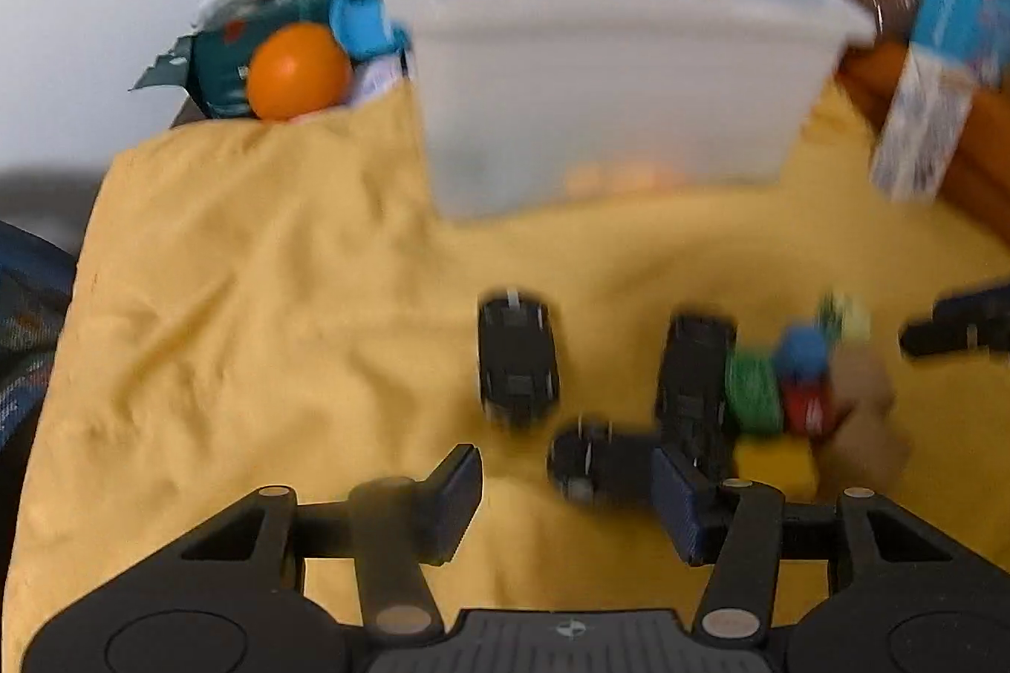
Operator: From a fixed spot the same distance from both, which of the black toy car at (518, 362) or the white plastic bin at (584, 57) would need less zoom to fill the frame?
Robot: The white plastic bin.
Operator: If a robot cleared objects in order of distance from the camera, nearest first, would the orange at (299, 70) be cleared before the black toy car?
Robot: No.
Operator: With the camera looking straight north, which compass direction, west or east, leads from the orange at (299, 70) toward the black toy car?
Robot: East.
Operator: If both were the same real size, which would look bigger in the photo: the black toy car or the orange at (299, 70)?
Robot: The black toy car.
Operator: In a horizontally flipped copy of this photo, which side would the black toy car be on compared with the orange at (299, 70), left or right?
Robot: Left.
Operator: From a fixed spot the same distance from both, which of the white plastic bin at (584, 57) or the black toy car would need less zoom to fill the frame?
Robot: The white plastic bin.
